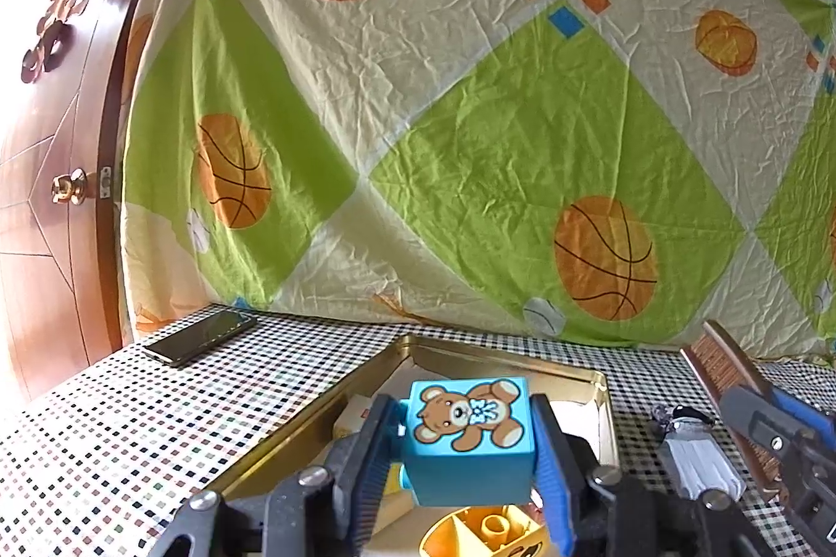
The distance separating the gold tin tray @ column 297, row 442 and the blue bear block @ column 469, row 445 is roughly 16.3 centimeters.
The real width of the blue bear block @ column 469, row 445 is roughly 3.8 centimeters.
